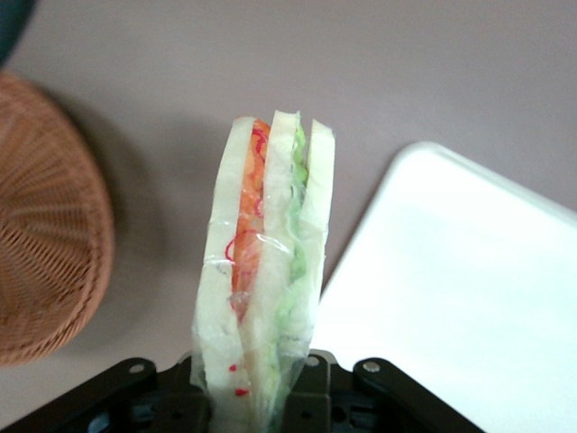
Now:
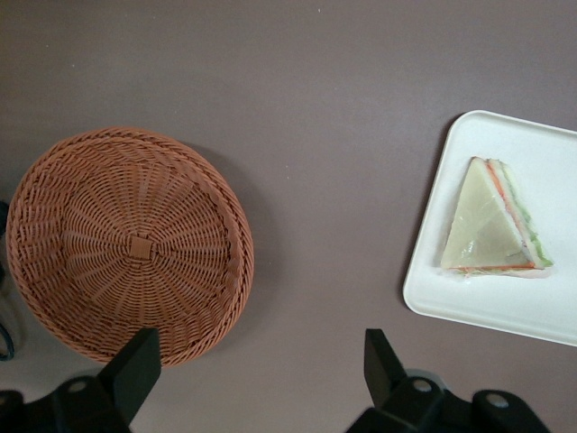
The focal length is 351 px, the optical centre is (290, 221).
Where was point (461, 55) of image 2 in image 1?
[434, 74]
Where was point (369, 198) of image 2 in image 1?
hidden
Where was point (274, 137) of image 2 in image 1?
[181, 117]
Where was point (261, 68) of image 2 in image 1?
[181, 24]
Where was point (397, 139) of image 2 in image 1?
hidden
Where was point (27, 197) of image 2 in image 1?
out of view
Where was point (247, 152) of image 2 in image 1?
[144, 128]
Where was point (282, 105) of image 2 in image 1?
[199, 79]
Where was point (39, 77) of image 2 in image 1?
out of view
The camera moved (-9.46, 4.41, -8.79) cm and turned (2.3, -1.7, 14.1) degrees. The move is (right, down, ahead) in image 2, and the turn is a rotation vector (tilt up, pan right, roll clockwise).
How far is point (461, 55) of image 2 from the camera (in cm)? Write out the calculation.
Match in image 1: (434, 74)
Lens distortion: small
With the camera's turn undone = (434, 74) rotated by (-2.3, 1.7, -14.1) degrees = (405, 57)
Shift in x = 405 - 461 = -56 px
Pixels from centre = 405 - 290 = 115 px
Depth = (focal length * move right - pixels from centre * move ahead) / shift = (351 * (-9.46) - 115 * (-8.79)) / (-56) = (-3320.46 - (-1010.85)) / (-56) = -2309.61 / (-56) = 41.2 cm
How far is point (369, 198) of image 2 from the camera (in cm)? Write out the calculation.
Match in image 1: hidden, so can't triangulate
Estimated depth ≈ 44.5 cm
